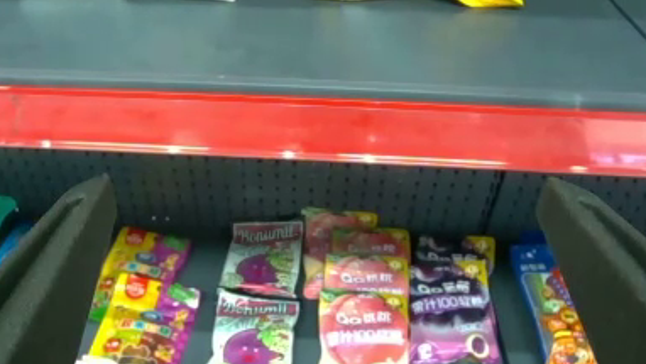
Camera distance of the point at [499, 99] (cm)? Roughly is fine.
About 36 centimetres from the camera.
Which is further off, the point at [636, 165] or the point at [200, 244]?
It would be the point at [200, 244].
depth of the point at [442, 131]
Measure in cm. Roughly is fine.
The point at [442, 131] sits about 36 centimetres away.
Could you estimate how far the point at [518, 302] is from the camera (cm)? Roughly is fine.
It's 74 centimetres away.
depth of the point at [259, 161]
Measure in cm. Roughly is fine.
Approximately 76 centimetres.
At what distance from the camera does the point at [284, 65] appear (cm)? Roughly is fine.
Depth: 38 centimetres.
